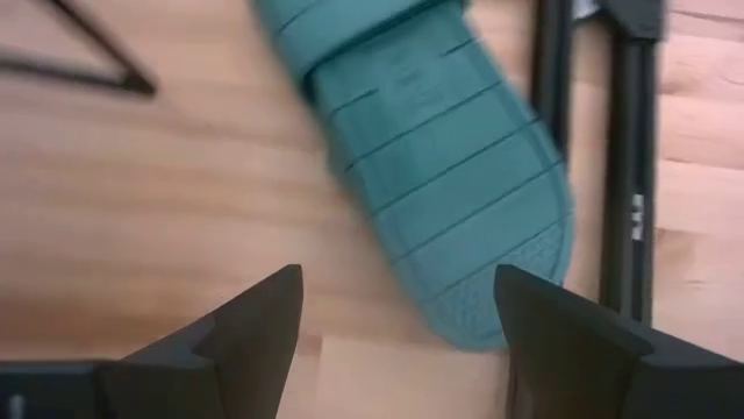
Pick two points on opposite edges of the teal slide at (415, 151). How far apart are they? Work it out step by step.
Real size ~ 9.7 cm
Opposite edges: (351, 191), (513, 93)
Size in pixels = sqrt((513 - 351)**2 + (191 - 93)**2) = 189 px
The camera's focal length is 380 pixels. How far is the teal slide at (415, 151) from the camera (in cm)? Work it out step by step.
Depth = focal length * real size / size in pixels = 380 * 9.7 / 189 = 19.5 cm
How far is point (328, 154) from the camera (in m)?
0.244
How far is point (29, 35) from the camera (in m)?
0.246
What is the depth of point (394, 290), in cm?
23.7
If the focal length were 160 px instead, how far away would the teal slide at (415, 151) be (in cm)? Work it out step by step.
Depth = focal length * real size / size in pixels = 160 * 9.7 / 189 = 8.2 cm
